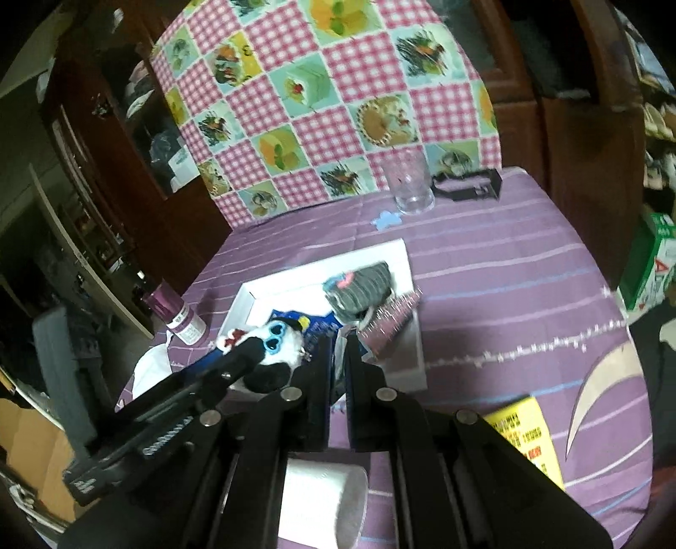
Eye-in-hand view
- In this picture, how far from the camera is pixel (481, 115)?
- About 37.1 cm.
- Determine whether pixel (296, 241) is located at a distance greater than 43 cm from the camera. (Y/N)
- Y.
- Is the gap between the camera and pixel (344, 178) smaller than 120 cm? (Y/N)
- Y.
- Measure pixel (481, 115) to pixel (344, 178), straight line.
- About 34.2 cm.
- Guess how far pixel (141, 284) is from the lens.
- About 34.5 cm.
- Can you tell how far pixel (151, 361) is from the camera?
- About 41.3 cm.
